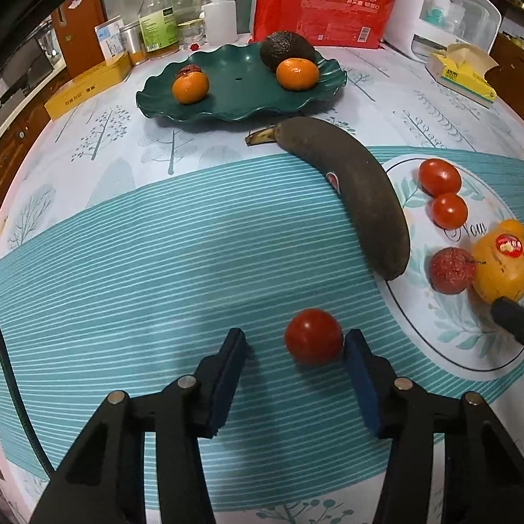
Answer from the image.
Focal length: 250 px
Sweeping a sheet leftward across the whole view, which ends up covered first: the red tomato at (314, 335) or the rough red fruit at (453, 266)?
The rough red fruit.
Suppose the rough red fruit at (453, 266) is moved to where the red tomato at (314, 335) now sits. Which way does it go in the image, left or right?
Left.
